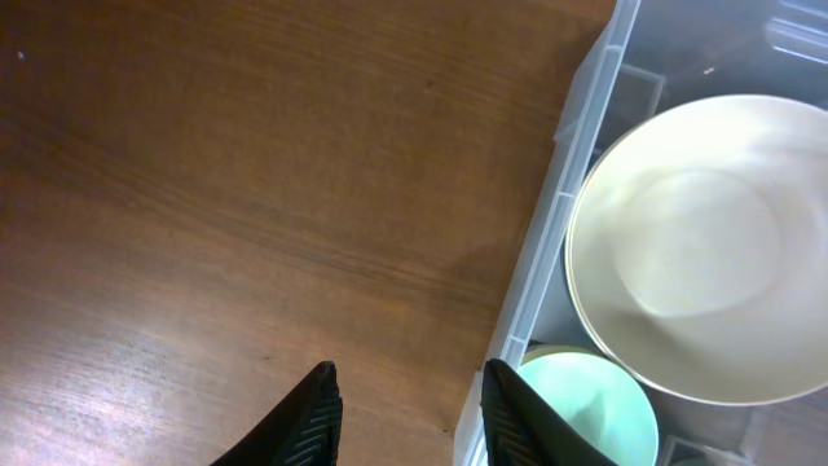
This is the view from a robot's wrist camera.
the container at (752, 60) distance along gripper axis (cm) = 23.6
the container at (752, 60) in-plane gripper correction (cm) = 22.8 right; 5.4 up
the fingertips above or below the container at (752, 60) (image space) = below
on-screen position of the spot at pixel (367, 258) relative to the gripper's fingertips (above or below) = above
